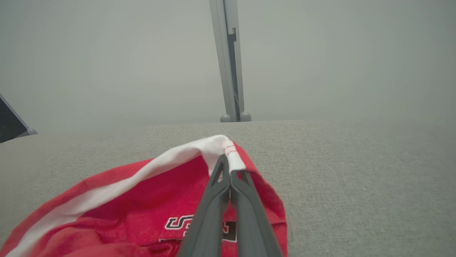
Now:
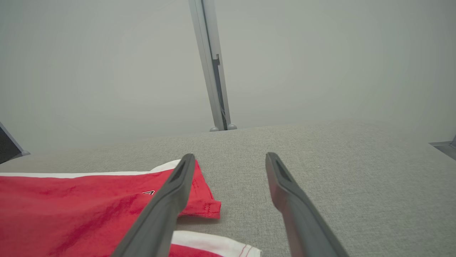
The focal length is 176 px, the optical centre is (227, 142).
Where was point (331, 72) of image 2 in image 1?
[370, 56]
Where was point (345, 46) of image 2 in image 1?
[392, 25]
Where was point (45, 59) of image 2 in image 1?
[42, 29]
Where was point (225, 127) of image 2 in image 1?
[237, 115]
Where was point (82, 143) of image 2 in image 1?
[86, 122]
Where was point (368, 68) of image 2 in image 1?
[415, 54]
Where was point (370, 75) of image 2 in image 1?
[416, 62]
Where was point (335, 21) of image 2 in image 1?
out of view
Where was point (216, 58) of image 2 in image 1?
[233, 33]
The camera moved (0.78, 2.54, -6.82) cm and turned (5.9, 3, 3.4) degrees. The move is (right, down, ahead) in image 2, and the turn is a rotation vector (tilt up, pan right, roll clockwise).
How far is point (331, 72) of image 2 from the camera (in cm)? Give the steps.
Match in image 1: (370, 56)
Lens distortion: too large to triangulate
Estimated depth ≈ 59.3 cm
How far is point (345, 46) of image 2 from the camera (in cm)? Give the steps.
Match in image 1: (392, 25)
Lens distortion: too large to triangulate
Estimated depth ≈ 54.9 cm
